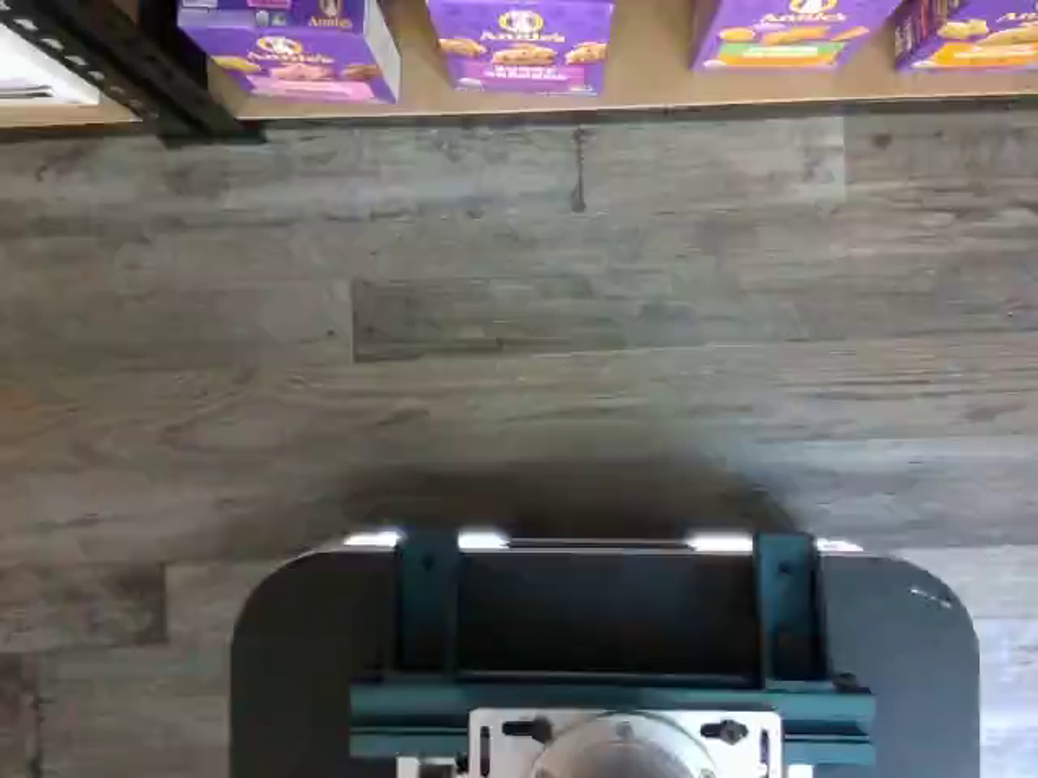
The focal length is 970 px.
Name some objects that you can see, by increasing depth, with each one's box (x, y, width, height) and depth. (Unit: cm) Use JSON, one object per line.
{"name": "purple snack box", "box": [178, 0, 223, 102], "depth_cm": 82.4}
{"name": "purple snack box", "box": [428, 0, 185, 94], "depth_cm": 84.9}

